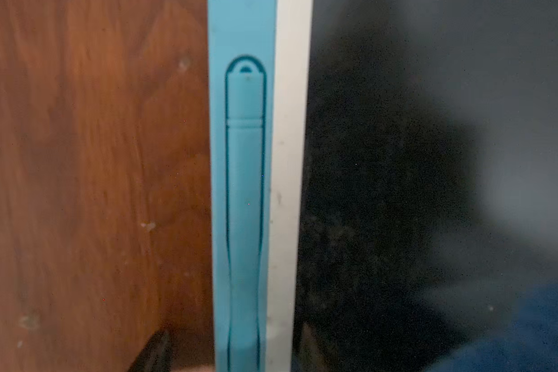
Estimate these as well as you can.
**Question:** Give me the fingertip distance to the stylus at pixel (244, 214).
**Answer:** 39 mm.

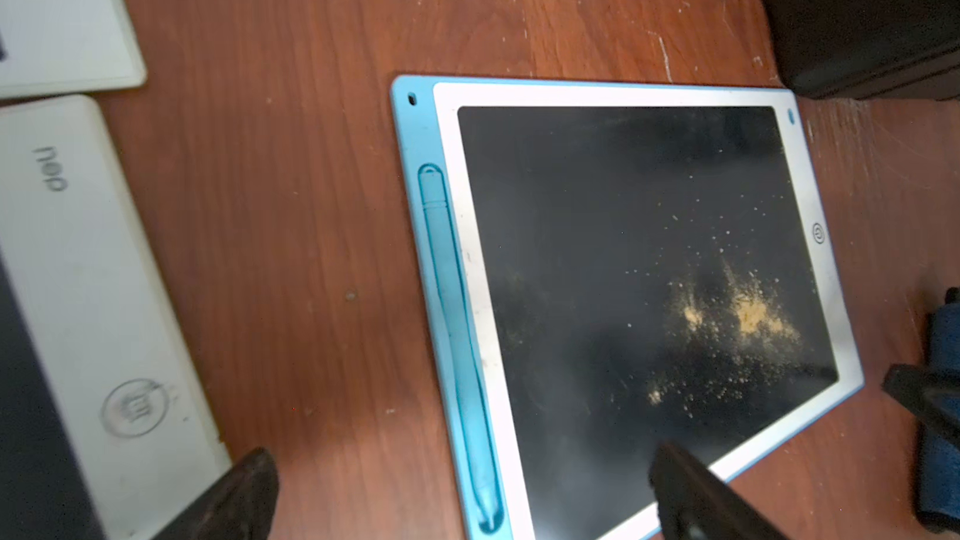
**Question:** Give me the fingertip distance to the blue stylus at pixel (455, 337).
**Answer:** 53 mm.

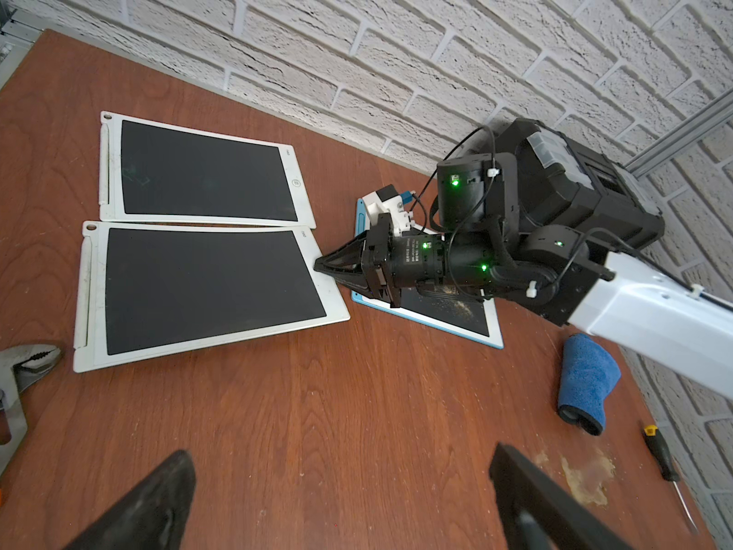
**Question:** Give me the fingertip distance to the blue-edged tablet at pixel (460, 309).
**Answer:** 444 mm.

